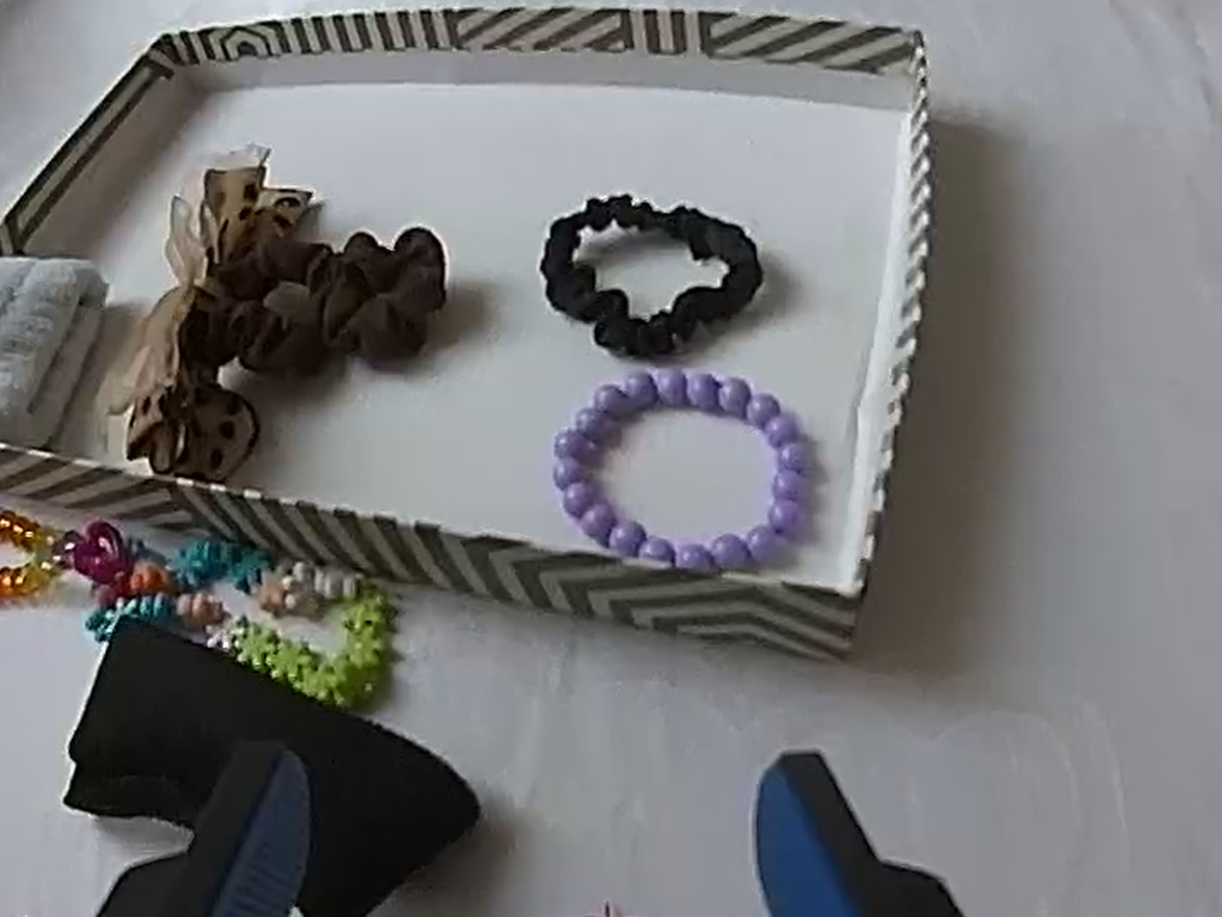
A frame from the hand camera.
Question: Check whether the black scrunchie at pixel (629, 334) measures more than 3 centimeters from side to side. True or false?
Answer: True.

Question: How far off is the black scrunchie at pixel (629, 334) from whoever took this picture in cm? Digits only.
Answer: 30.1

